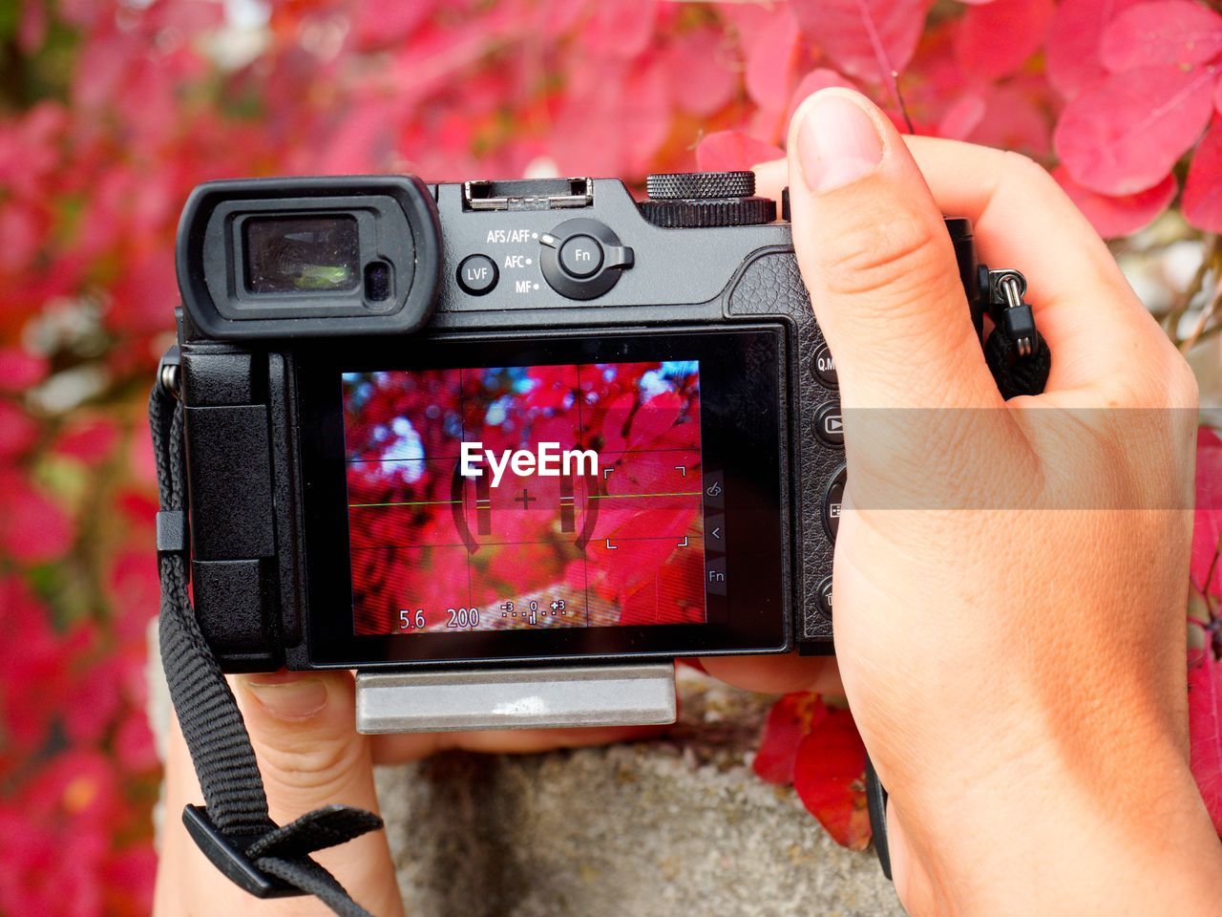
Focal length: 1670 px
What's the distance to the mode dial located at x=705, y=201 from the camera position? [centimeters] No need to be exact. 28 cm
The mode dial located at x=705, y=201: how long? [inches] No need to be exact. 1 in
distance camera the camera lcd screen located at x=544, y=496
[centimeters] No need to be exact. 28 cm
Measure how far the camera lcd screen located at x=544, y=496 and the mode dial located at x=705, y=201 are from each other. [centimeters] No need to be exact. 6 cm
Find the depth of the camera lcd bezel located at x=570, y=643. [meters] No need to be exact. 0.28 m
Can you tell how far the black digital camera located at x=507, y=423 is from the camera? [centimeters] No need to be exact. 28 cm
